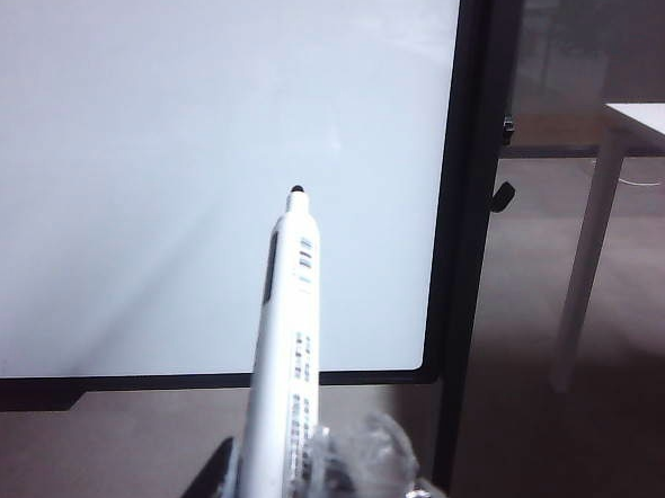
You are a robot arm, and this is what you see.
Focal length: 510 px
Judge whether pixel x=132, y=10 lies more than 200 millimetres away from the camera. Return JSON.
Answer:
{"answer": true}
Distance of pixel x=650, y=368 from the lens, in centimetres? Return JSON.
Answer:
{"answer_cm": 144.6}
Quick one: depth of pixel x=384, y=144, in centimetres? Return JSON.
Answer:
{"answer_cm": 37.9}
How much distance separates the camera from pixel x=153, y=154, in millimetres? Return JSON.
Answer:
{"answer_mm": 374}
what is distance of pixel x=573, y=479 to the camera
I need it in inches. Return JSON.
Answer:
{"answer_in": 45.6}
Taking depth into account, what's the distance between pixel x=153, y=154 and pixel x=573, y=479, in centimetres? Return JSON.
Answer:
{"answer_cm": 118.4}
